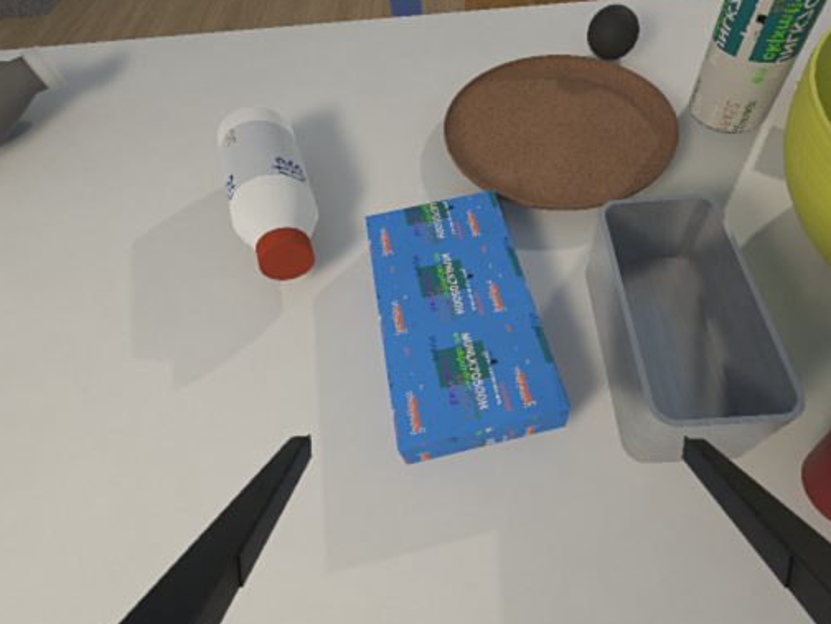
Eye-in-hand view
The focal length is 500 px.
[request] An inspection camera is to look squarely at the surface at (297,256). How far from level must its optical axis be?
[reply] about 0°
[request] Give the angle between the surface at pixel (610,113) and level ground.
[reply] about 0°
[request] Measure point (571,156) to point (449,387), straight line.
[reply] about 19.2 cm
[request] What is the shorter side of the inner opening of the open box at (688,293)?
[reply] about 5.4 cm
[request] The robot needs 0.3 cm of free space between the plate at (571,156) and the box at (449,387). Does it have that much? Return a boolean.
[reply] true
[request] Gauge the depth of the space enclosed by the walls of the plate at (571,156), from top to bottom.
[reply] about 1.1 cm
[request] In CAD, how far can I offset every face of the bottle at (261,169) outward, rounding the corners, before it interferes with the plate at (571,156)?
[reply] about 9.3 cm
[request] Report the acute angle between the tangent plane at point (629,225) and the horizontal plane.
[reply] about 90°
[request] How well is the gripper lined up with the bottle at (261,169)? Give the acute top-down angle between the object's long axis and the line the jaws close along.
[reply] about 68°
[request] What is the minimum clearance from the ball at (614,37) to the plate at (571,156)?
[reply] about 1.0 cm
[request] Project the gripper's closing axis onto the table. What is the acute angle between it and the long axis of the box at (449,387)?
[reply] about 78°
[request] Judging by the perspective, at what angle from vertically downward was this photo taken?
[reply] about 32°
